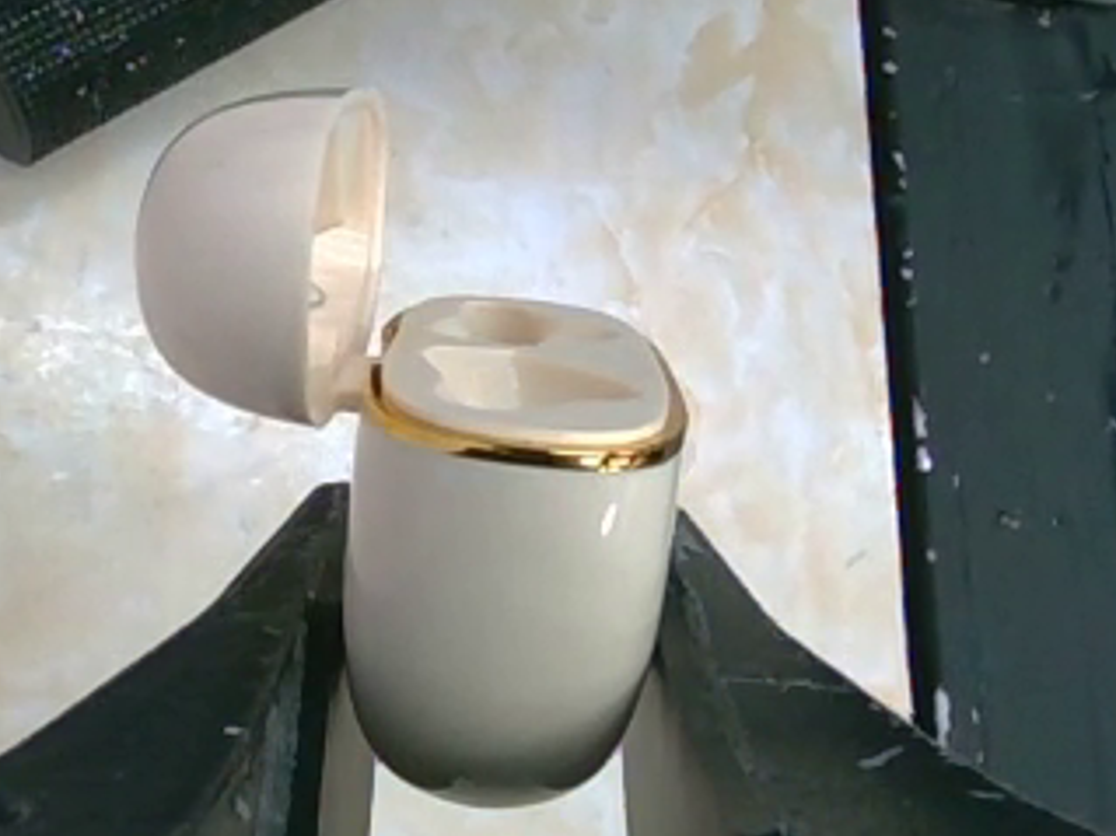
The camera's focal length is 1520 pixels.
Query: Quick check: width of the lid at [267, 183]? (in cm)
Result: 2.0 cm.
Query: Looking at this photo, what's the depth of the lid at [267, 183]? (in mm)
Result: 120 mm.
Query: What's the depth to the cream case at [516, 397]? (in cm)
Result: 9.8 cm.
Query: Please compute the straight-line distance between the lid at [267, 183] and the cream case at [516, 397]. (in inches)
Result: 1.3 in.
